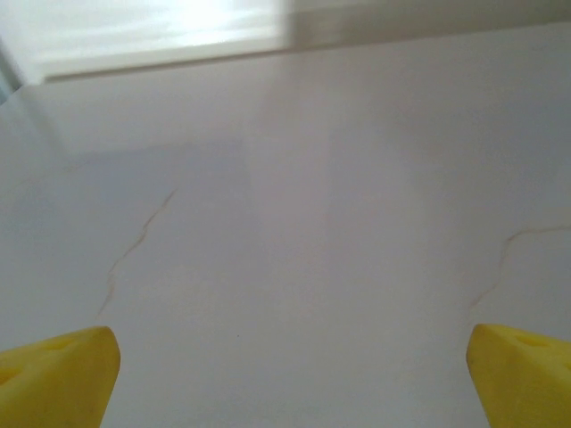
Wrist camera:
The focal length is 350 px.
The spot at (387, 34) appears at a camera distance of 42.8 cm.
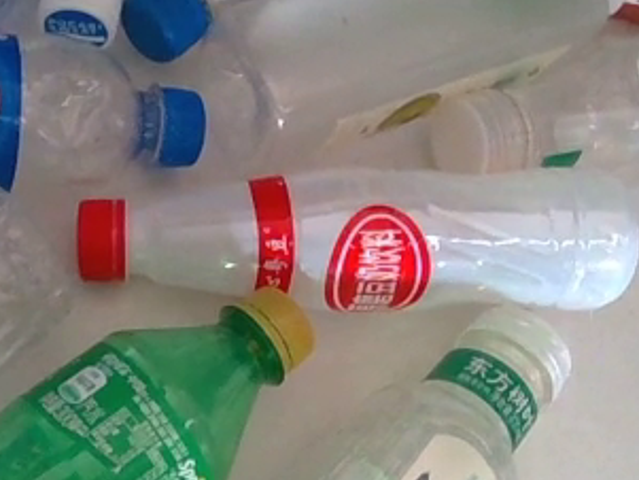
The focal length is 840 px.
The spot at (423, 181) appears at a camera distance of 31.1 cm.
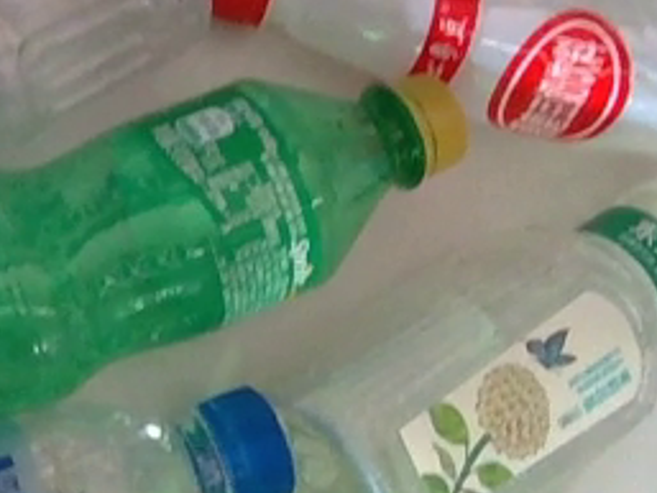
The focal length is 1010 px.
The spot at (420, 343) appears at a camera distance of 26.7 cm.
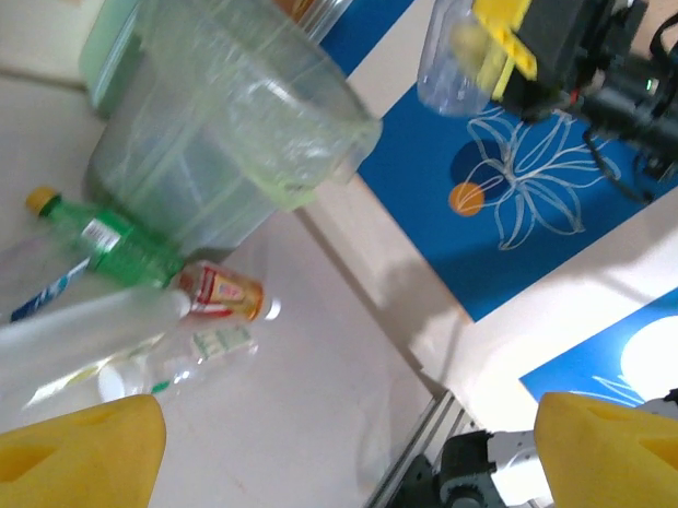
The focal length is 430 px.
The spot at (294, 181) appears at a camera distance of 44.6 cm.
